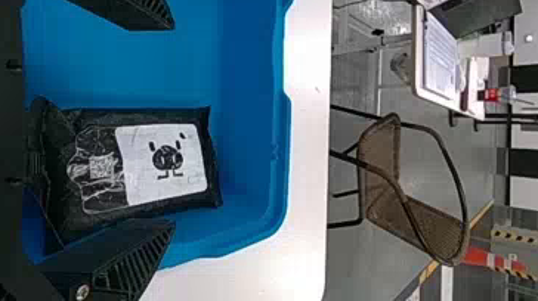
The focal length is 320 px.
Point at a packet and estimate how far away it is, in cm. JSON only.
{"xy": [133, 168], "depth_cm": 21.8}
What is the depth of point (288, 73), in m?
0.406
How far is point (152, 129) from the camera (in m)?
0.237
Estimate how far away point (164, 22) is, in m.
0.160
